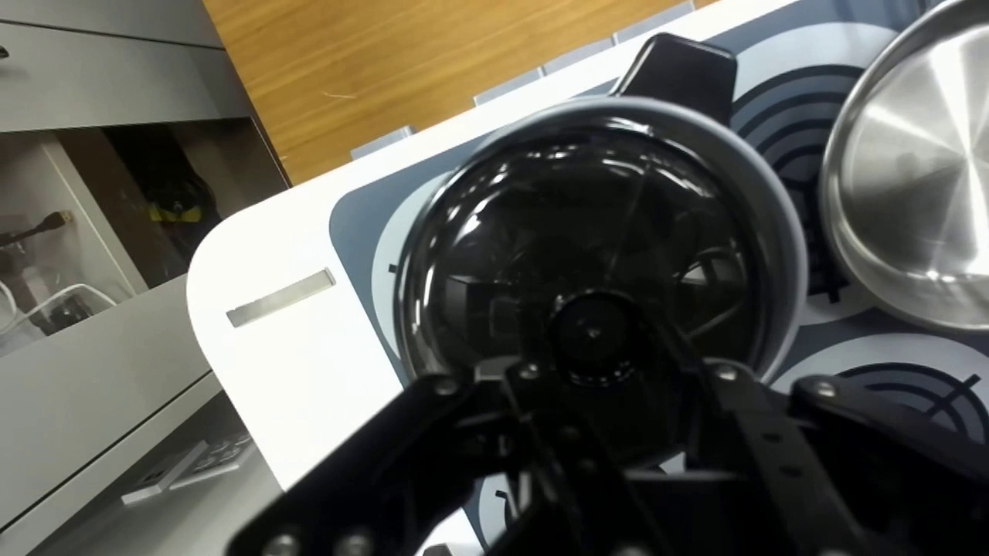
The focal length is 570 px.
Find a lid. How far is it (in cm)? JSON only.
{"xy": [565, 215], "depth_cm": 16.3}
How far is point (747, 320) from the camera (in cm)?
16.7
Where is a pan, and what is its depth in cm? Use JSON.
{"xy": [919, 177], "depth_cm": 20.8}
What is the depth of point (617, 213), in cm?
16.2
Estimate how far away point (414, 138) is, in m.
0.234
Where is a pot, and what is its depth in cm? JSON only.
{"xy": [781, 232], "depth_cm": 16.0}
